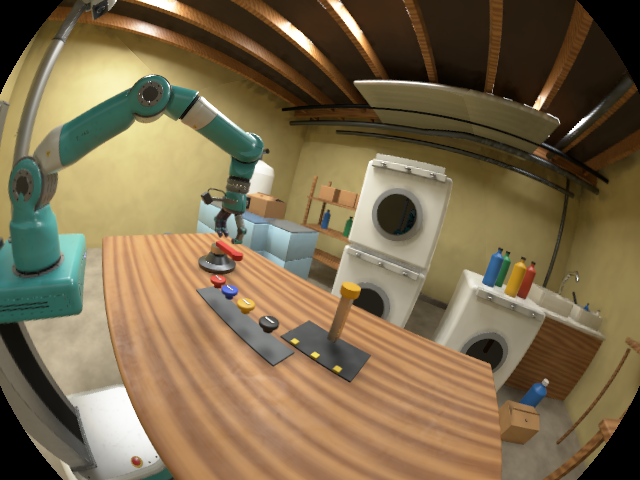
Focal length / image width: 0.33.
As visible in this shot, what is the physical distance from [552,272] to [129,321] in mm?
4233

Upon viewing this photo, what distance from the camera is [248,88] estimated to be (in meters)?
2.68

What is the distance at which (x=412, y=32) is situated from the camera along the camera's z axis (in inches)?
43.32

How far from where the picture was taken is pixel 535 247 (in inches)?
77.84

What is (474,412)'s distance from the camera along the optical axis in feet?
0.90

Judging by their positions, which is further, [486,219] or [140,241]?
[486,219]

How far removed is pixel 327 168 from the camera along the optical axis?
389.4 centimetres

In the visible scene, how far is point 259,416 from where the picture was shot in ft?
0.81

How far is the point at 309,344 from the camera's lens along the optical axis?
466 millimetres

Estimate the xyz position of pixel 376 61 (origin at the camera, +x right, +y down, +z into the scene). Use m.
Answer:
(0.587, -1.855, 1.597)

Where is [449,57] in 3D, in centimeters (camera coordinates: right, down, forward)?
(124.9, -176.0, 122.1)

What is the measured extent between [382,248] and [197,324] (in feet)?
4.64

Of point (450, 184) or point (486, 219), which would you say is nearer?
point (450, 184)

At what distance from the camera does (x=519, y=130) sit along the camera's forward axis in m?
1.33

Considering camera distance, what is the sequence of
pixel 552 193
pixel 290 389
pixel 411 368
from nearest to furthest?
pixel 290 389, pixel 411 368, pixel 552 193

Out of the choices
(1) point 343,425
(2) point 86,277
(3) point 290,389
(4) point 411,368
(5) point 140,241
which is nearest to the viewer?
(1) point 343,425

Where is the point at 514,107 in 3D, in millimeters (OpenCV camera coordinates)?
(1792, -1221, 1075)

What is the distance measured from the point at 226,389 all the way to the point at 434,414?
1.358 ft

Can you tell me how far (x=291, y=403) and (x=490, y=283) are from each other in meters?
1.59

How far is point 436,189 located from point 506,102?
127.4 cm

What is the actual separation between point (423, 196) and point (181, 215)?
9.955 feet

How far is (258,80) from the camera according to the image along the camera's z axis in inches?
96.16

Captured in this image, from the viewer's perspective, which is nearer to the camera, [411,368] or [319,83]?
[411,368]
